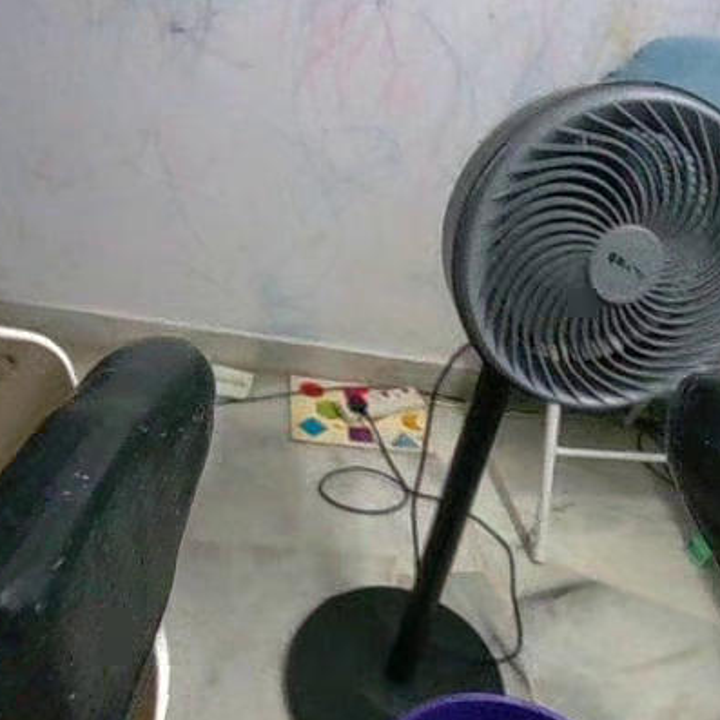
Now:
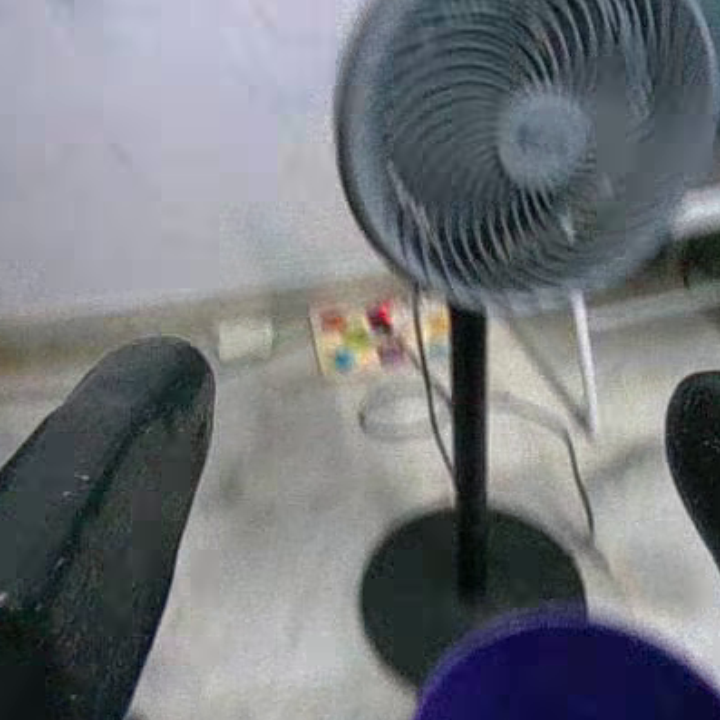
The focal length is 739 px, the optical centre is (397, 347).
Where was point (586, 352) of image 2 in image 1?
[548, 477]
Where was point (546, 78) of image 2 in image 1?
[641, 216]
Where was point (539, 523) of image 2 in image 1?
[472, 628]
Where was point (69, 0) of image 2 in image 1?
[176, 32]
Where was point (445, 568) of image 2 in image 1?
[376, 650]
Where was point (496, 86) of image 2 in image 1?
[600, 209]
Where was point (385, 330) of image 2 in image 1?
[359, 411]
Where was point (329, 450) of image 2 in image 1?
[283, 509]
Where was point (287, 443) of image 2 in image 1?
[244, 491]
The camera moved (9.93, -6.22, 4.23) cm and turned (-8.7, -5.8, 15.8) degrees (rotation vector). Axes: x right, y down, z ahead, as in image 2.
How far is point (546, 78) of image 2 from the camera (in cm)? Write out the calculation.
In image 1: (641, 216)
Lens distortion: small
Without the rotation = (641, 216) rotated by (8.7, 5.8, -15.8) degrees = (674, 11)
Shift in x = 674 - 546 = 128 px
Pixels from centre = 674 - 397 = 277 px
Depth = (focal length × move right - pixels from centre × move ahead) / shift = (739 × 9.93 - 277 × 4.23) / 128 = (7338.27 - 1171.71) / 128 = 6166.56 / 128 = 48.2 cm
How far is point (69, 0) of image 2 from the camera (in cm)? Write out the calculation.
In image 1: (176, 32)
Lens distortion: small
Without the rotation = (176, 32) rotated by (8.7, 5.8, -15.8) degrees = (146, -29)
Shift in x = 146 - 69 = 77 px
Pixels from centre = 146 - 397 = -251 px
Depth = (focal length × move right - pixels from centre × move ahead) / shift = (739 × 9.93 - (-251) × 4.23) / 77 = (7338.27 - (-1061.73)) / 77 = 8400 / 77 = 109.1 cm
